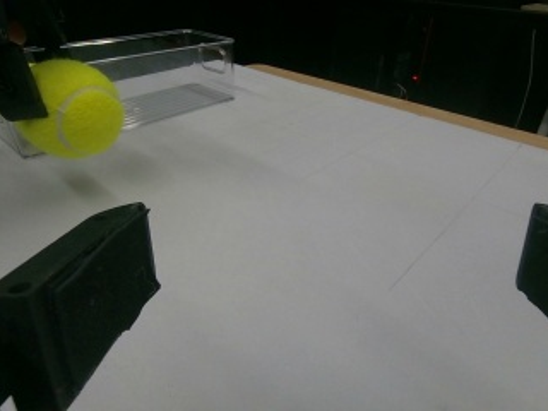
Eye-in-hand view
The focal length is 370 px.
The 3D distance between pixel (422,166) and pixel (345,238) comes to 13.6 cm.
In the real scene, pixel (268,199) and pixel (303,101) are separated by 24.2 cm, point to point.
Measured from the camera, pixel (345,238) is 24.7 cm away.
